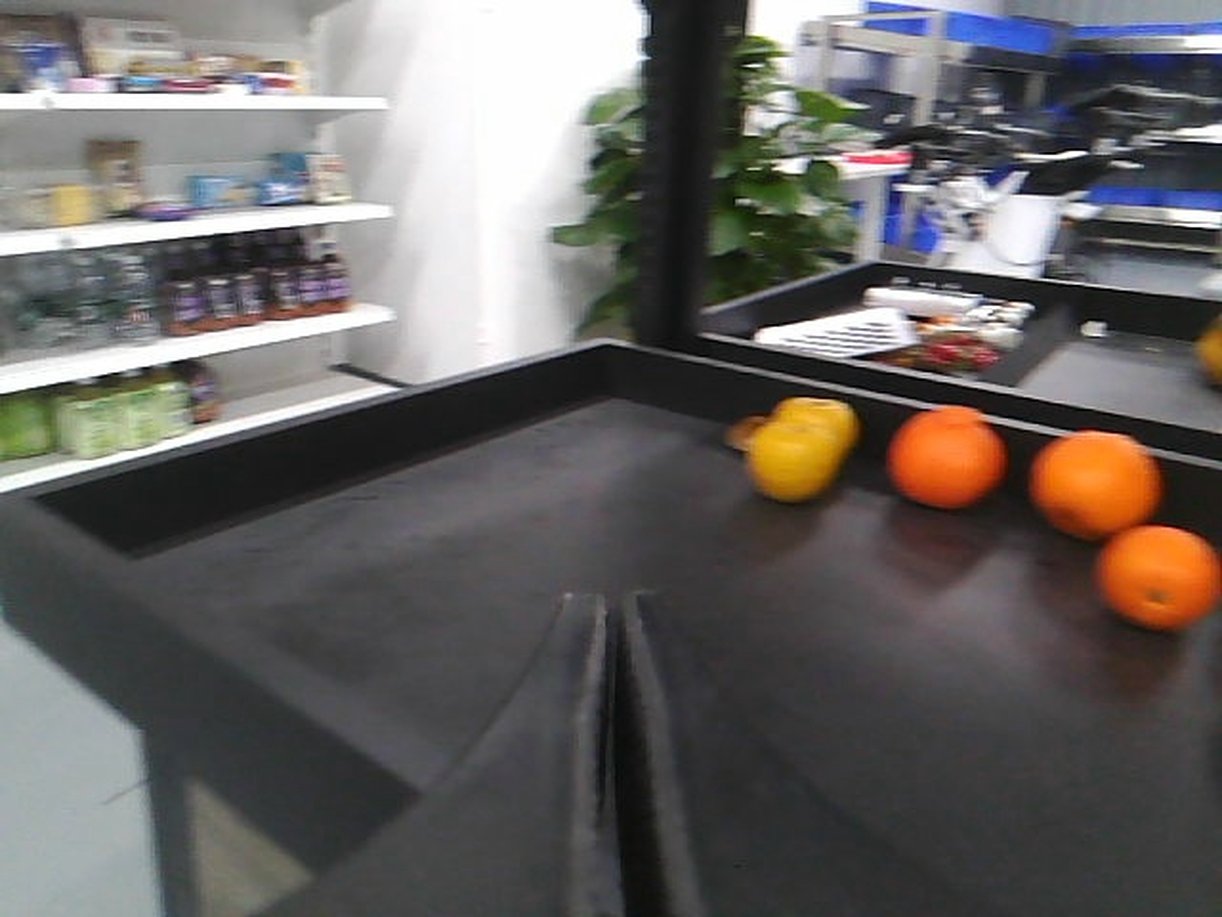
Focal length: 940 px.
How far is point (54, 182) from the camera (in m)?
2.410
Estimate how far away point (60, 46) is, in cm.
219.9
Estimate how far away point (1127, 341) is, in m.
1.514
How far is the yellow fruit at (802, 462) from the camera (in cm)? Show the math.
Physical size ≈ 8.9 cm
Opposite edges: (747, 462), (841, 462)
Apparent size = 841 - 747 = 94 px
Distance from the camera = focal length · physical size / apparent size = 940 · 8.9 / 94 = 89.0 cm
